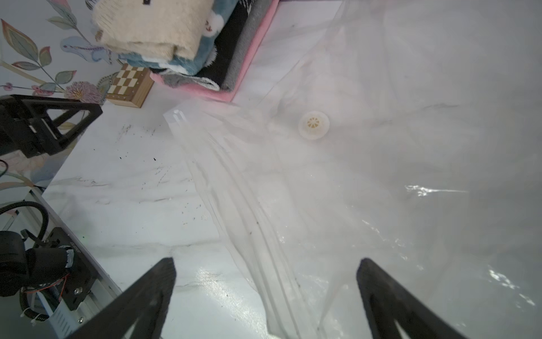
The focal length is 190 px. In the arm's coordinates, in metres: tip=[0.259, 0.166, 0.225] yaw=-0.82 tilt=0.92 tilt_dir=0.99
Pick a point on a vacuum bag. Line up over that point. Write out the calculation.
Vacuum bag: at (381, 175)
Going straight down, the gripper lands at: (307, 261)
Error right in the picture ≈ 0.119 m
Error up in the picture ≈ 0.108 m
Picture right, in the arm's axes = (cos(yaw), sin(yaw)) = (cos(-0.82), sin(-0.82)) = (0.682, -0.731)
Picture up, in the arm's axes = (-sin(yaw), cos(yaw)) = (0.731, 0.682)
Move = error right × picture right + error up × picture up = 0.119 × (0.682, -0.731) + 0.108 × (0.731, 0.682) = (0.160, -0.013) m
New position = tip + move = (0.259, 0.166) + (0.160, -0.013) = (0.419, 0.153) m
Length of the move = √(0.160² + (-0.013)²) = 0.161 m
Lined up before moving (within 0.02 m)? 0.161 ≥ 0.02, so no
